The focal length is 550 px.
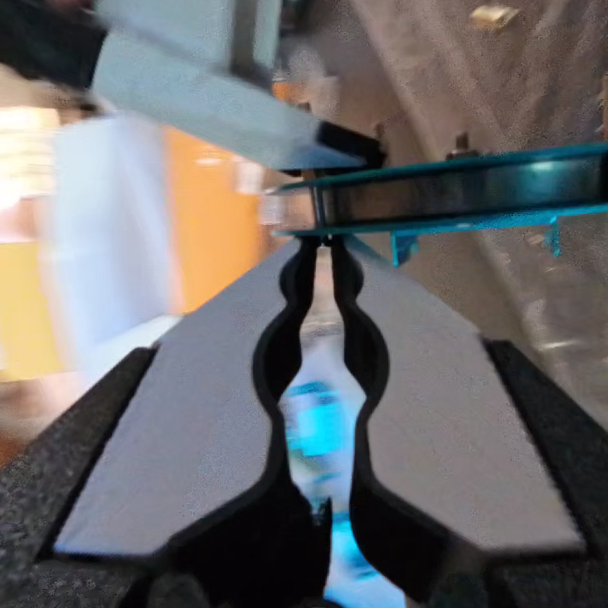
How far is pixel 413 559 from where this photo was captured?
7.1 cm

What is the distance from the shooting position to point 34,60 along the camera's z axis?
122 mm

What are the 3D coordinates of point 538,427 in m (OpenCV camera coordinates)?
(0.034, 0.018, 0.078)

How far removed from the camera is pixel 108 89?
0.123 metres

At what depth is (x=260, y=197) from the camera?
18.96 inches

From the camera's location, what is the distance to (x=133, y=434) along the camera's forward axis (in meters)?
0.079

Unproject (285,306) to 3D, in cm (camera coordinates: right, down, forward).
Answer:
(-0.3, 0.0, 10.3)

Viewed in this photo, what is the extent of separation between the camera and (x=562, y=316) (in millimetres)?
216

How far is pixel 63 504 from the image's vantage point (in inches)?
2.77

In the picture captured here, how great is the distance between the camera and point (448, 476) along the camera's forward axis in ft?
0.237

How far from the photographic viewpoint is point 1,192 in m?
4.614
